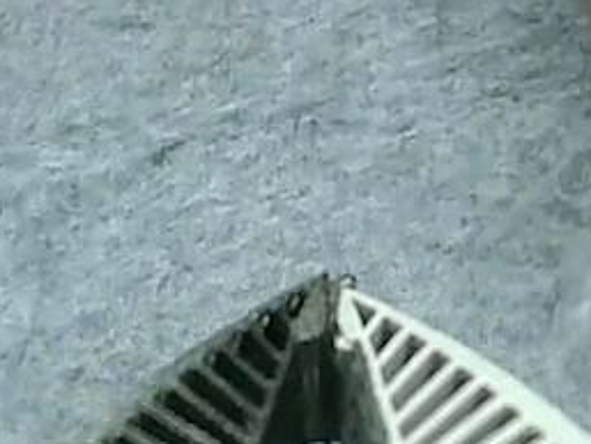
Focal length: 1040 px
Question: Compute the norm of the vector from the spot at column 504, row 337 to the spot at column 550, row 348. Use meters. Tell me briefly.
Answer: About 0.008 m apart.

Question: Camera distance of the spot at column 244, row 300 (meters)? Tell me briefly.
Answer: That's 0.196 m.

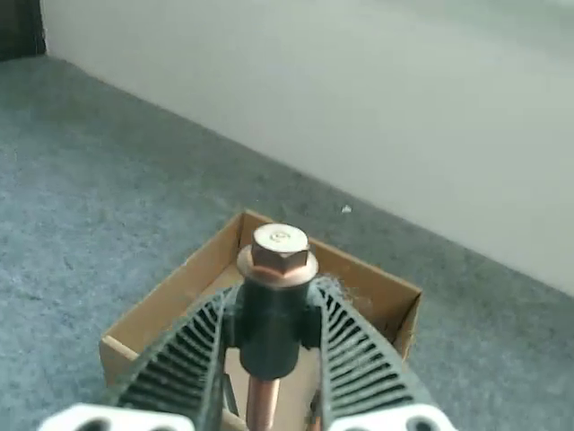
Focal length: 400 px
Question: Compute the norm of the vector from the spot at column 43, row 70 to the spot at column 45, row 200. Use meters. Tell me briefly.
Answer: About 0.328 m apart.

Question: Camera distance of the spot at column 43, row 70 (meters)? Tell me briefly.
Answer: That's 0.592 m.

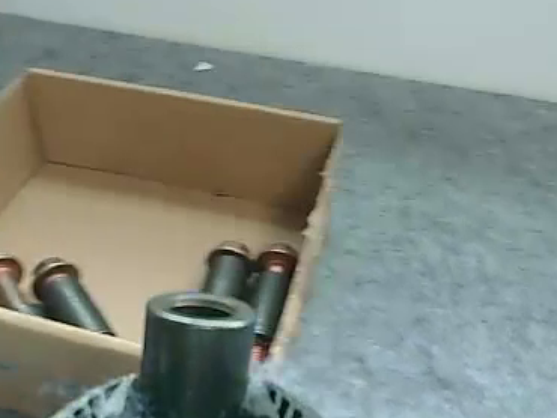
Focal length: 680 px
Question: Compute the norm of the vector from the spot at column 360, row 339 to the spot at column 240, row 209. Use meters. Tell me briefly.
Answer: About 0.094 m apart.

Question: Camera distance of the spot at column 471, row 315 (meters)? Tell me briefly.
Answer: That's 0.284 m.

